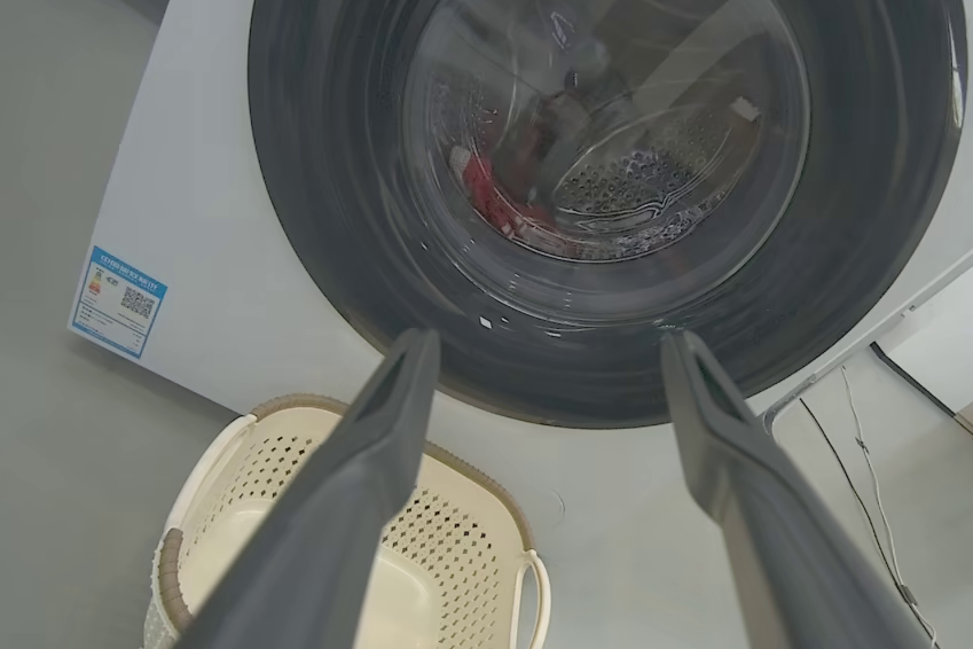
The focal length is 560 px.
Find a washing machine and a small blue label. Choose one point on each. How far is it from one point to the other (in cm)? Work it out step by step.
Washing machine: at (582, 101), depth ≈ 43.2 cm
Small blue label: at (118, 302), depth ≈ 46.5 cm
Difference in the image plane ≈ 42.5 cm
Depth difference = 46.5 − 43.2 = 3.3 cm
Straight-line distance = √(difference in the image plane² + depth difference²) = √(42.5² + 3.3²) = 42.6 cm
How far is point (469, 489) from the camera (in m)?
0.53
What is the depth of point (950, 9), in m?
0.31
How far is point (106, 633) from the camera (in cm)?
38.4
